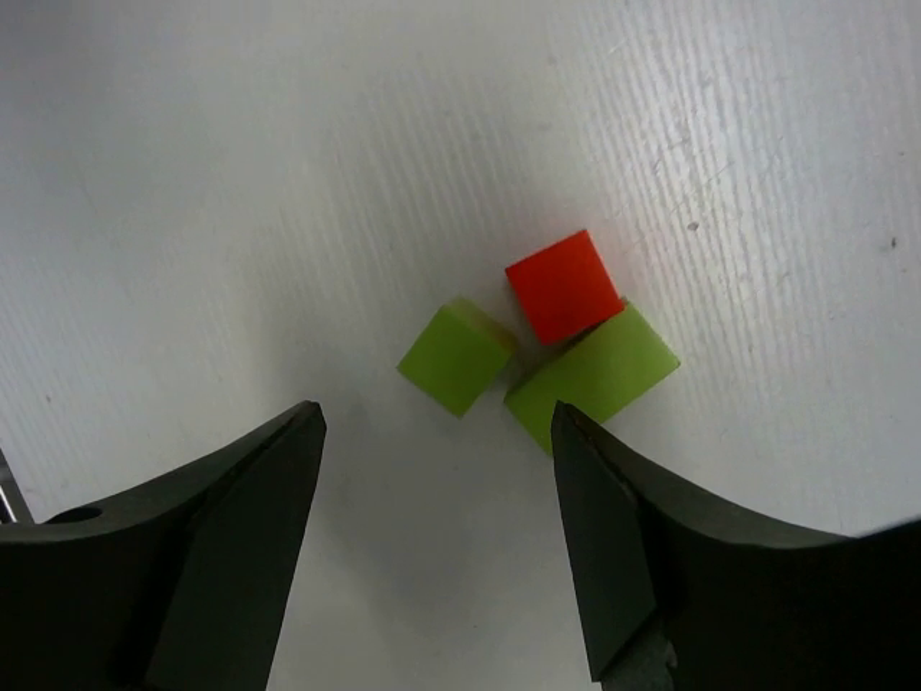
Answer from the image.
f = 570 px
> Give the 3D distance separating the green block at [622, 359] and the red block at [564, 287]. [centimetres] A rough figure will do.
3 cm
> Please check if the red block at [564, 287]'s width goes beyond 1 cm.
yes
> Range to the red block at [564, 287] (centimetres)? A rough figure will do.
15 cm
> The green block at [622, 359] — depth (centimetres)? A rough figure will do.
17 cm
